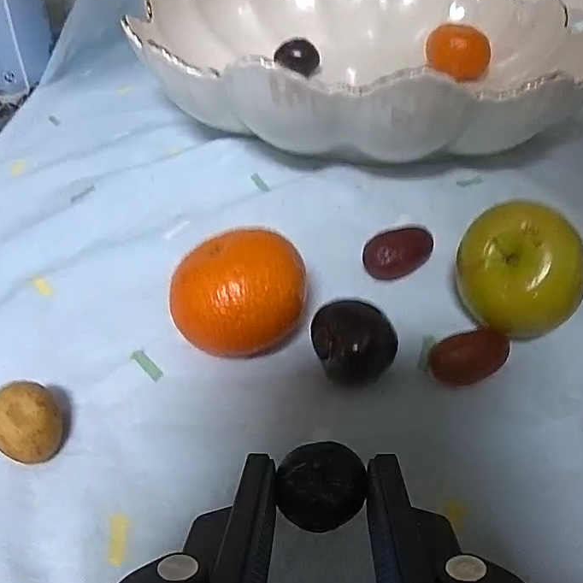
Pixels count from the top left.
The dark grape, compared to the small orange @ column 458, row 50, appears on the left side in the image.
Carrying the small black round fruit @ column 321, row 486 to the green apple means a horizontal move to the right in the frame.
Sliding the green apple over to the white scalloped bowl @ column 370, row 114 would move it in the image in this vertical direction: up.
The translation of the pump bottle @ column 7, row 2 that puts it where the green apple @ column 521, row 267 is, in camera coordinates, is 28.6 centimeters right, 21.4 centimeters down and 10.7 centimeters back.
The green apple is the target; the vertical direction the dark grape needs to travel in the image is down.
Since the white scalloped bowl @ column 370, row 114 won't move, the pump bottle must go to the right in the image to meet it.
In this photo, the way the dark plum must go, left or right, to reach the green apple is right.
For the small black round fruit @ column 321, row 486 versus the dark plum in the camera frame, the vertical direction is down.
